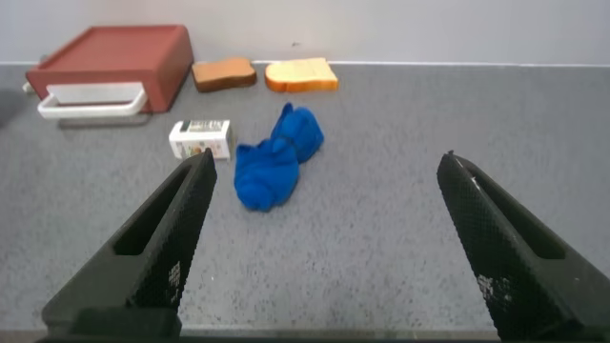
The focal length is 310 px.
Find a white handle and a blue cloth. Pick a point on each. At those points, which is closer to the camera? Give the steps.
White handle: pixel (81, 93), depth ≈ 49.0 cm
Blue cloth: pixel (297, 132), depth ≈ 40.0 cm
Compare the depths: 40.0 < 49.0
Closer: blue cloth
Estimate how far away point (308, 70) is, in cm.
60.5
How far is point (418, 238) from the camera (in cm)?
34.1
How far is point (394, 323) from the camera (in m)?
0.276
